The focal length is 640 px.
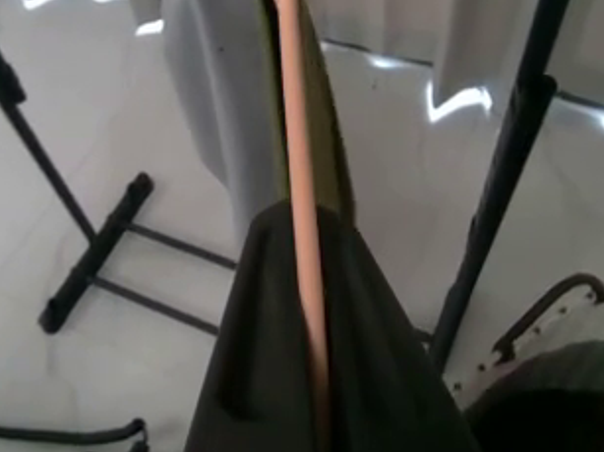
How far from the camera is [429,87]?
1.538 metres

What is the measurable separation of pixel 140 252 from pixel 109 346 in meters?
0.220

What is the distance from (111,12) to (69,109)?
0.360m

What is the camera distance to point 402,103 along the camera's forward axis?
152.4 cm

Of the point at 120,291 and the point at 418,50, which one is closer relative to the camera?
the point at 120,291

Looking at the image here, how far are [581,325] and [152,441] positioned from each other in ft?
2.475

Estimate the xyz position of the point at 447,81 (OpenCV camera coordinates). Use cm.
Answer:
(31.7, -31.7, 143.2)

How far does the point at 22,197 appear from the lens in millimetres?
1443

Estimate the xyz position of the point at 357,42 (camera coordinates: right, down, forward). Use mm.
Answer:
(134, -452, 1590)

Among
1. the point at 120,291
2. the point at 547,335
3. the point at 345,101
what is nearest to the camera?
the point at 547,335

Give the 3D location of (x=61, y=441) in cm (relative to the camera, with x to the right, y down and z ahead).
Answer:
(-44.3, 39.9, 113.2)

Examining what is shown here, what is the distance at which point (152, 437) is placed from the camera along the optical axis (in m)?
1.137

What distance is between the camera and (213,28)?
0.450 meters

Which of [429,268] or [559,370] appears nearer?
[559,370]

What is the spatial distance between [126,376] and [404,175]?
72.3 cm

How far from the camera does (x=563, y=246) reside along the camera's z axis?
1304mm

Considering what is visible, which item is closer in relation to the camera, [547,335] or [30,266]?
[547,335]

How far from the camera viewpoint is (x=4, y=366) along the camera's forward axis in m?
1.226

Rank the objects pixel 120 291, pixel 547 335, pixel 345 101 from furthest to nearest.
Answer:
pixel 345 101
pixel 120 291
pixel 547 335

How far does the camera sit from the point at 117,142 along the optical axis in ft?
4.979

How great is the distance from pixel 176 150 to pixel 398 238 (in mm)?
559

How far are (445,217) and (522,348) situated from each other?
67.5 centimetres

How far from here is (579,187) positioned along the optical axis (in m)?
1.370
